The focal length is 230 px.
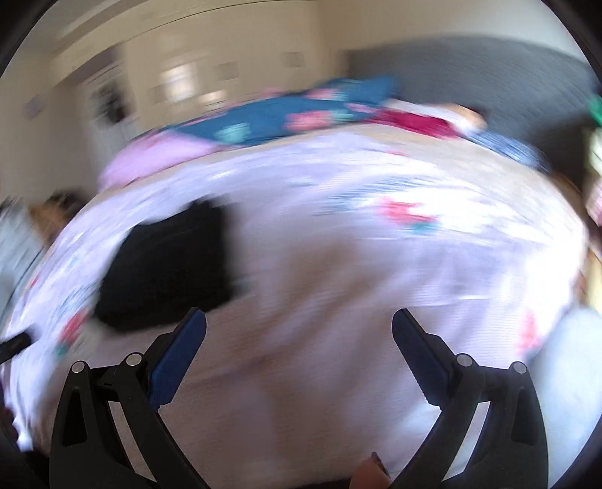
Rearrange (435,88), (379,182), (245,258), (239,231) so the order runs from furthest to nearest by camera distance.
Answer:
(435,88)
(379,182)
(239,231)
(245,258)

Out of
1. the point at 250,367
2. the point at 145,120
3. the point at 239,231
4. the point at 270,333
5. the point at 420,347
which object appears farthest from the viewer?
the point at 145,120

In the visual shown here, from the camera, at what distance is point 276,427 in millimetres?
119

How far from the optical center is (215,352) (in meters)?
0.171

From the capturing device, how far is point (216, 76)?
6.438ft

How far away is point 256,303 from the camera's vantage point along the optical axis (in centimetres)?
21.3

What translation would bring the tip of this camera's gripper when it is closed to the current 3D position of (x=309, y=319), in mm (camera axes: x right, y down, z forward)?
(7, 23, 53)

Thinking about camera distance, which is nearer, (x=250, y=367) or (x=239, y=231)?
(x=250, y=367)

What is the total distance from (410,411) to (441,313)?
9.1cm

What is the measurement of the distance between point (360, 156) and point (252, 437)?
0.574 metres

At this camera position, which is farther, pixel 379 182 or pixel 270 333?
pixel 379 182

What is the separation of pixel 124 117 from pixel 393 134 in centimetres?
342.7

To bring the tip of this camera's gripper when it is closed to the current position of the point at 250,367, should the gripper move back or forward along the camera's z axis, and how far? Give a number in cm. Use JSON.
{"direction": "forward", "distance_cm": 2.7}

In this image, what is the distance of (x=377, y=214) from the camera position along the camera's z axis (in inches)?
12.75

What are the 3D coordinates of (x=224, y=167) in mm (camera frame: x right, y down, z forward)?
(-227, -237, 639)

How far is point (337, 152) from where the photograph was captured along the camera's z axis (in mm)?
584

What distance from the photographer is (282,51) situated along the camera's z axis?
1.999 metres

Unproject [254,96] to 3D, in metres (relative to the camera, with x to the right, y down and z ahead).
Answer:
(-0.534, -1.778, 2.272)

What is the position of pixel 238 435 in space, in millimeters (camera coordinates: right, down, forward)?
(-42, 130, 116)

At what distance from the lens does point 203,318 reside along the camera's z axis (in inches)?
4.16

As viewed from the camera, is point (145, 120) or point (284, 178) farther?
point (145, 120)

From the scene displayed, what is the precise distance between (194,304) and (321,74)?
3094 mm

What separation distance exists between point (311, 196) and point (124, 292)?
32.5 cm

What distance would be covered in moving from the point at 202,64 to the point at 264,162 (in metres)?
2.392

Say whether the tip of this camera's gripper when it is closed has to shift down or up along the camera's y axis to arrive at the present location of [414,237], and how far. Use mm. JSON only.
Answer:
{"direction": "up", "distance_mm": 49}

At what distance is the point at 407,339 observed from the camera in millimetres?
87

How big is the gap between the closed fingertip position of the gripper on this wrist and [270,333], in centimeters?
6.5
